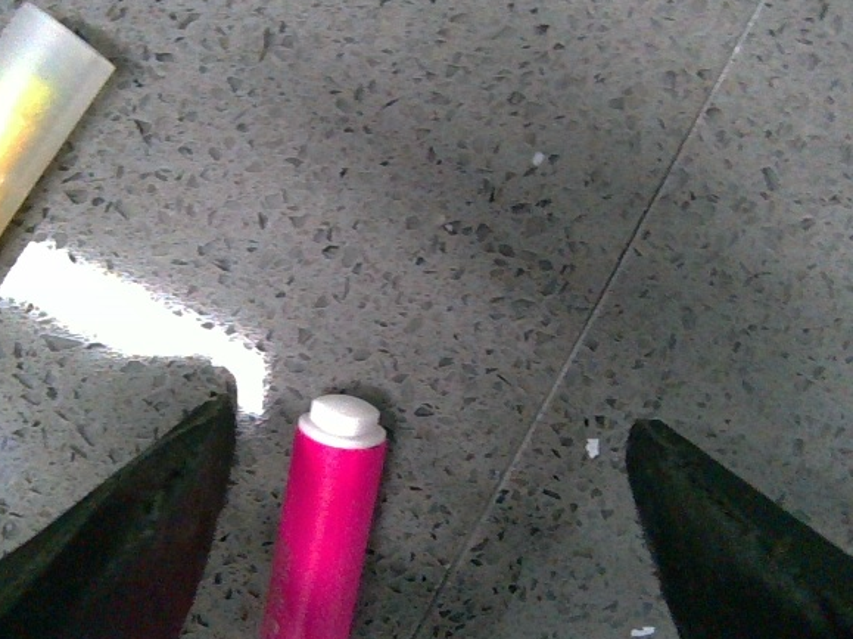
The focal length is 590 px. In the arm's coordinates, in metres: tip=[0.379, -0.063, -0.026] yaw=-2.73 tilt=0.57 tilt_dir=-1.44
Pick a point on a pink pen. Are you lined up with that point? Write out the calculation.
Pink pen: at (326, 532)
Spot straight below the gripper: (419, 426)
Gap right in the picture ~ -0.018 m
Gap up in the picture ~ -0.015 m
Picture right, in the arm's axes = (cos(yaw), sin(yaw)) = (cos(-2.73), sin(-2.73)) = (-0.916, -0.400)
Picture up, in the arm's axes = (-sin(yaw), cos(yaw)) = (0.400, -0.916)
Move = gap right * picture right + gap up * picture up = -0.018 * (-0.916, -0.400) + (-0.015) * (0.400, -0.916) = (0.010, 0.021) m
Goal = tip + move = (0.379, -0.063) + (0.010, 0.021) = (0.389, -0.042) m
Length of the move = sqrt(0.010**2 + 0.021**2) = 0.023 m
Lined up (within 0.02 m)? 0.023 >= 0.02, so no
